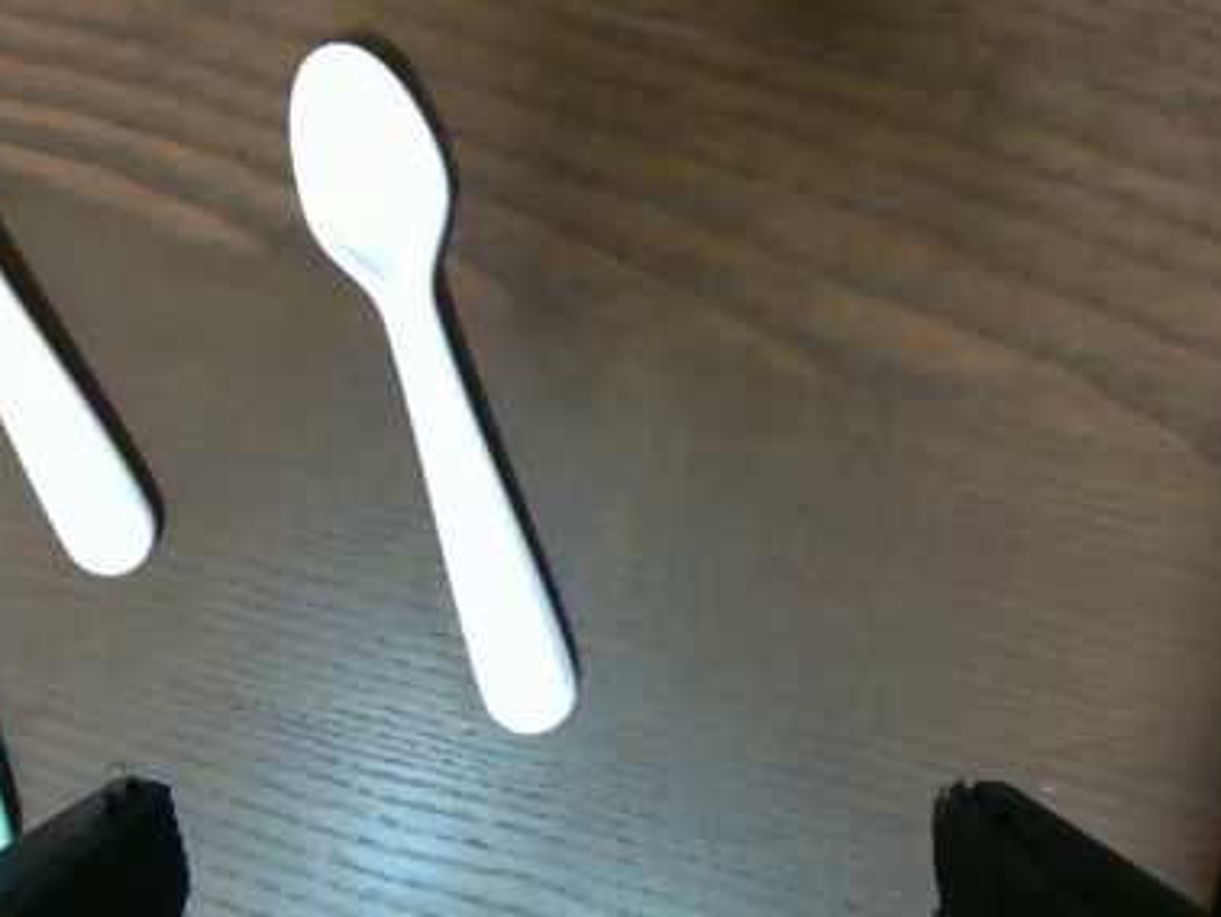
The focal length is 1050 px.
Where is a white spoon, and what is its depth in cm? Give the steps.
Pixel: (369, 163)
Edge pixels: (338, 46), (512, 728)
Apparent size = sqrt((512 - 338)^2 + (728 - 46)^2) = 704 px
Physical size: about 16.0 cm
Depth = focal length * physical size / apparent size = 1050 * 16.0 / 704 = 23.9 cm
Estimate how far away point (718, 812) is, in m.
0.25
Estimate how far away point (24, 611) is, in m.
0.25
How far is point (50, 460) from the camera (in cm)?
24.4
